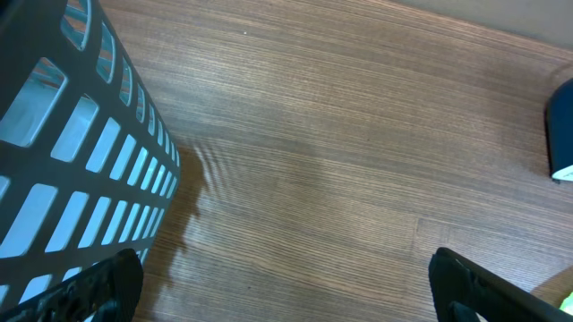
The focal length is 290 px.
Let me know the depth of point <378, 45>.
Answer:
Estimated at 38.0 cm.
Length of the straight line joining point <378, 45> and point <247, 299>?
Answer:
Roughly 34.5 cm.
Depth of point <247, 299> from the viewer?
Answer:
Looks like 29.4 cm.
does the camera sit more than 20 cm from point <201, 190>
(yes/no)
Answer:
yes
